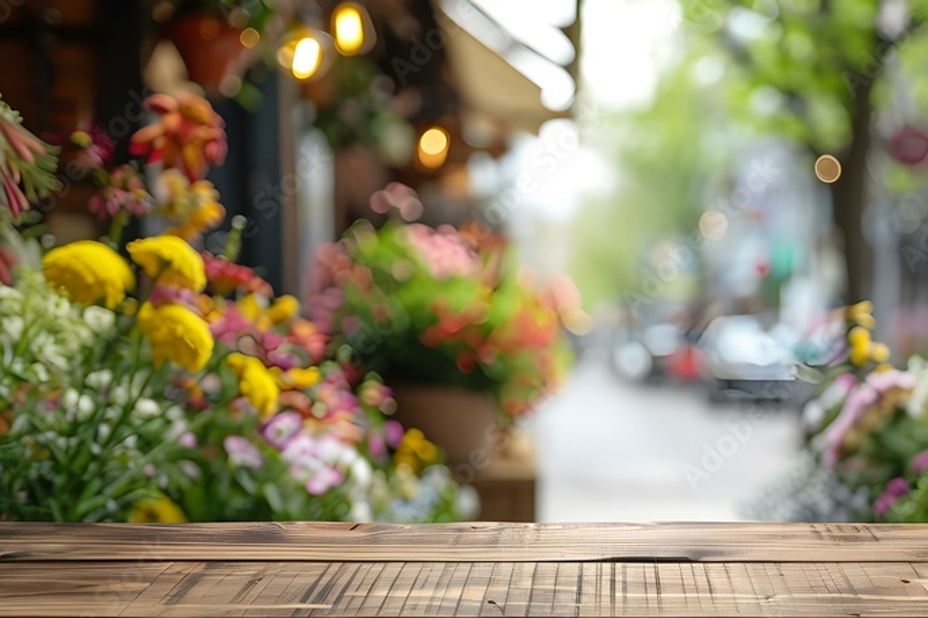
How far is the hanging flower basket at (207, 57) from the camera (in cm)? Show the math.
Edge pixels: (169, 21), (238, 71)
Real span ≈ 30.5 cm
Span in pixels = sqrt((238 - 169)^2 + (71 - 21)^2) = 85 px
Focal length ≈ 1220 px
Distance = focal length * real span / span in pixels = 1220 * 30.5 / 85 = 437.8 cm
